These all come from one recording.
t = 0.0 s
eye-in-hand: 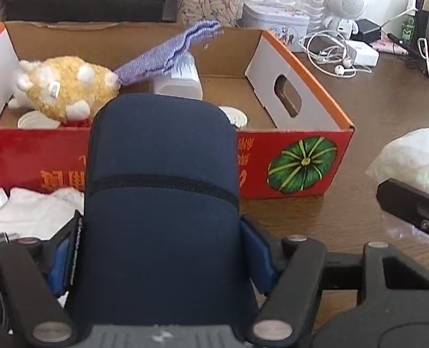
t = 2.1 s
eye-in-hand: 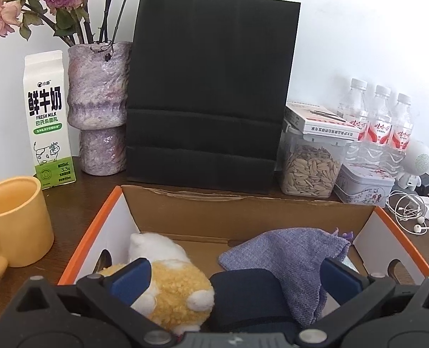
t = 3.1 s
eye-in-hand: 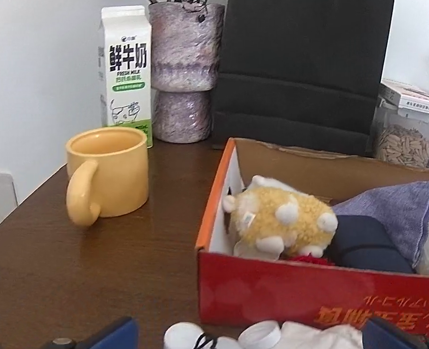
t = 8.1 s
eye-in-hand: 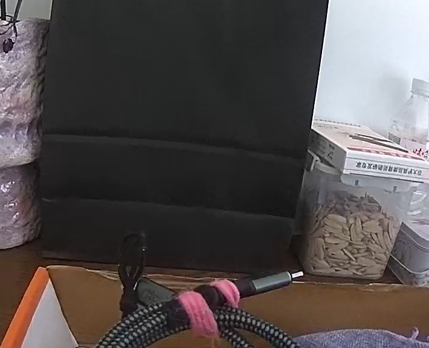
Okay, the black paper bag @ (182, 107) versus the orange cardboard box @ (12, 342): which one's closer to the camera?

The orange cardboard box.

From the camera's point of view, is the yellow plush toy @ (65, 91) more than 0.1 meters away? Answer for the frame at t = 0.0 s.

Yes.

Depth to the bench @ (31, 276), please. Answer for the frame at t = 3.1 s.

Around 0.286 meters.

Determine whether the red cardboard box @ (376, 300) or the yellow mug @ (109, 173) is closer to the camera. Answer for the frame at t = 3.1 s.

The red cardboard box.

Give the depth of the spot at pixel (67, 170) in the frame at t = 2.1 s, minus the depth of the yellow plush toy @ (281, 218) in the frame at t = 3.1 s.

0.146 meters.

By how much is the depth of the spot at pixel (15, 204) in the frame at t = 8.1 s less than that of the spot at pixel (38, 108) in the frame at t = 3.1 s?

0.308 meters.

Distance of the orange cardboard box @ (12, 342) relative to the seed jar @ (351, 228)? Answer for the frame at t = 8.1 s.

Around 0.347 meters.

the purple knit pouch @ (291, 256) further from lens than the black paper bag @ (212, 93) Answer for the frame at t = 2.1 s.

No.

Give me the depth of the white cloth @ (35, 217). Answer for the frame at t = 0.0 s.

Around 0.231 meters.

